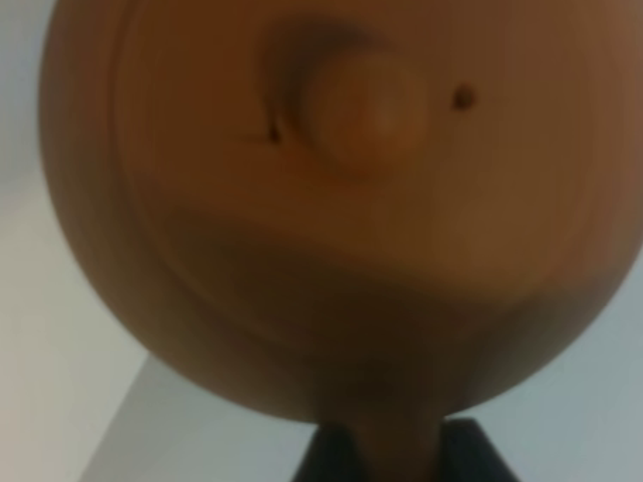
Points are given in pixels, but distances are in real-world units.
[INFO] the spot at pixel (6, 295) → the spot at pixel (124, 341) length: 9 cm.
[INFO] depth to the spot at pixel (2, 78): 20 cm.
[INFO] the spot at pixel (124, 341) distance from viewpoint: 34 cm.
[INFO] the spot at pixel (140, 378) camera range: 36 cm.
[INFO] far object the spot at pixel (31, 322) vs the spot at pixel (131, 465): The spot at pixel (131, 465).
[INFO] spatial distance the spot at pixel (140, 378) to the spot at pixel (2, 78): 19 cm.
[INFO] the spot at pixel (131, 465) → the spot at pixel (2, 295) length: 15 cm.
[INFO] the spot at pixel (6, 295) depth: 25 cm.
